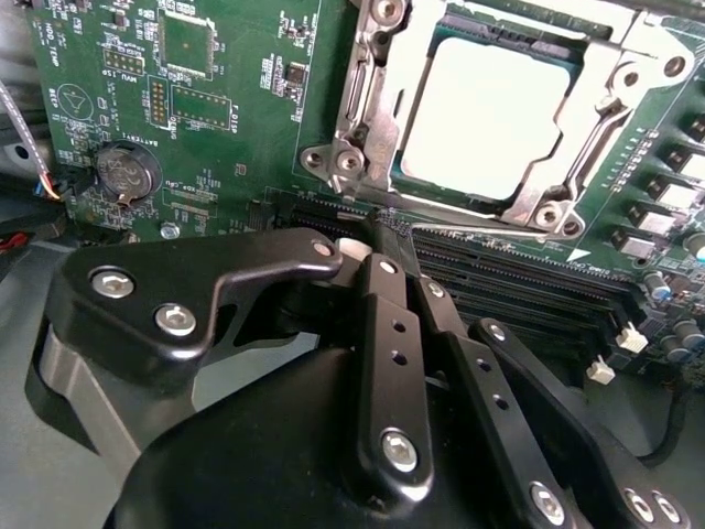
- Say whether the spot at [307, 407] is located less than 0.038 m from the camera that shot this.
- No
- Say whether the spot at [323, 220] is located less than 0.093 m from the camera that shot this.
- No
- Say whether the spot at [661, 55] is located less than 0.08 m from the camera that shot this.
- No
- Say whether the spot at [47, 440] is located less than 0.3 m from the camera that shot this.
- Yes
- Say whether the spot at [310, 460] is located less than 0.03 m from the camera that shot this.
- No
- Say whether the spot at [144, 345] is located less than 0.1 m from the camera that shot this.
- Yes
